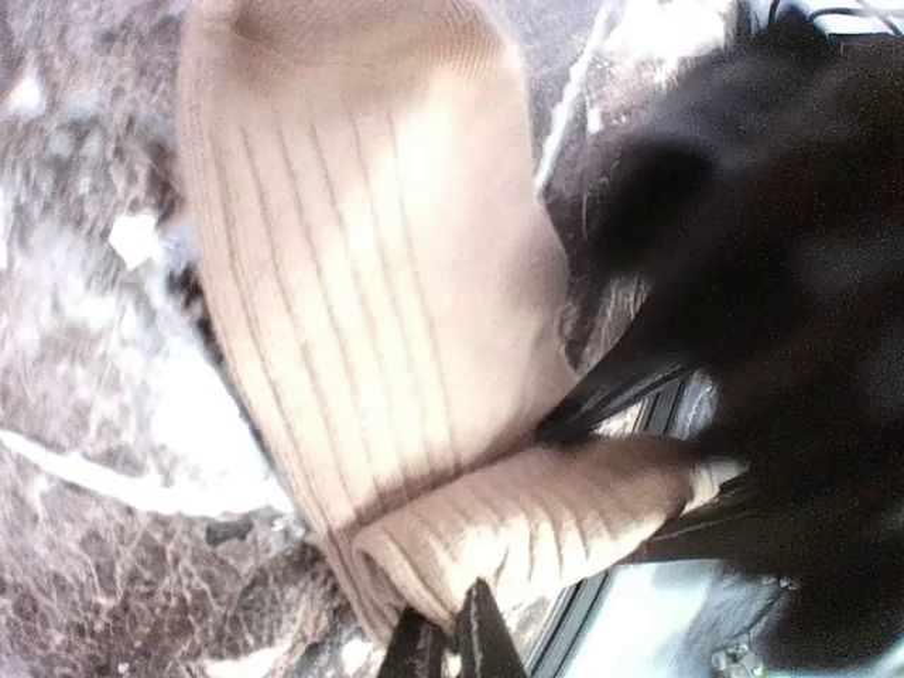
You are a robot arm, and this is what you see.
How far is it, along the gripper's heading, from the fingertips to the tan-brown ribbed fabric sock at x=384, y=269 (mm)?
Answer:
18 millimeters.
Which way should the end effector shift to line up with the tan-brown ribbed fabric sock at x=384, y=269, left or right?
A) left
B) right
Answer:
A
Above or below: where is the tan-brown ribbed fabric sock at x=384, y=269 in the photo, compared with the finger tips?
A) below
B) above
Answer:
B
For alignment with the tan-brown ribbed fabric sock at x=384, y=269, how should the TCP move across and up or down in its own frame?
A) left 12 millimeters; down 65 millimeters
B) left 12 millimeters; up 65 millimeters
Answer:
B
